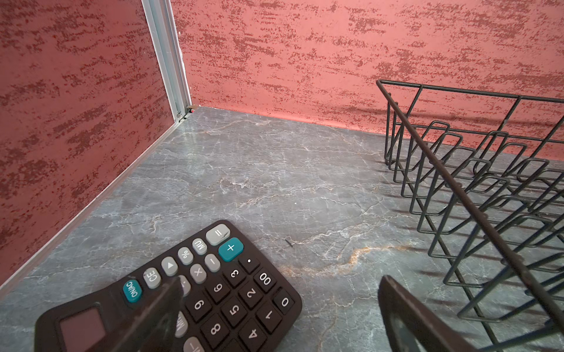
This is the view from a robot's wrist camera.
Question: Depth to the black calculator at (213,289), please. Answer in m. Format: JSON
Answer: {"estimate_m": 0.163}

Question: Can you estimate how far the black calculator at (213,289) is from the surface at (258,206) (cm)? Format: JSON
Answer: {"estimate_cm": 10.8}

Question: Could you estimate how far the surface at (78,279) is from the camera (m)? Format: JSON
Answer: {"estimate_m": 0.178}

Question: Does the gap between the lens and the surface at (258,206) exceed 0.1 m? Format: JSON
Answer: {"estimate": true}

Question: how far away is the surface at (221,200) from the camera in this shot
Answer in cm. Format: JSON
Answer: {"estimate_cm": 25.6}

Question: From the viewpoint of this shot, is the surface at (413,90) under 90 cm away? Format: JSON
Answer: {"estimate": true}

